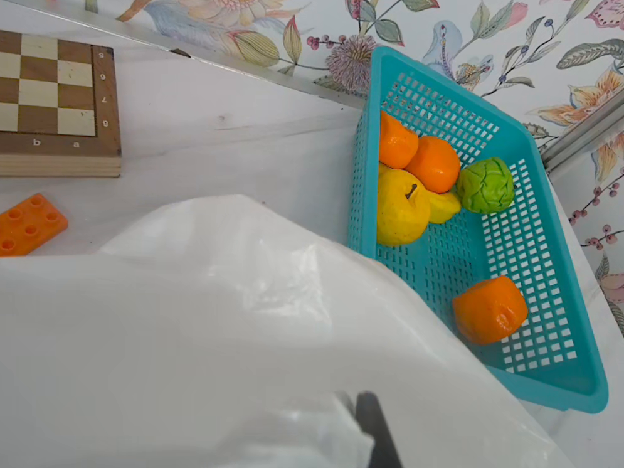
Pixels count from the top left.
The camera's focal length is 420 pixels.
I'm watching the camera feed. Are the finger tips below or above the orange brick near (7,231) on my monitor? Below.
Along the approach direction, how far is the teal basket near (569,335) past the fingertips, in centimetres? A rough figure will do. 24 centimetres.
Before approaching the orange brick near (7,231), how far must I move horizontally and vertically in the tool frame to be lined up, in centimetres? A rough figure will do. 24 centimetres to the left, 8 centimetres down.
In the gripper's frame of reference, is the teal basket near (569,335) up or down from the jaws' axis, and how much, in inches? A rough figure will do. 9 inches down.
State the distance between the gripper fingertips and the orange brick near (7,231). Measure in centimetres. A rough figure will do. 32 centimetres.
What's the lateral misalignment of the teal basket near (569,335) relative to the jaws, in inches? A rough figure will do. 9 inches to the right.
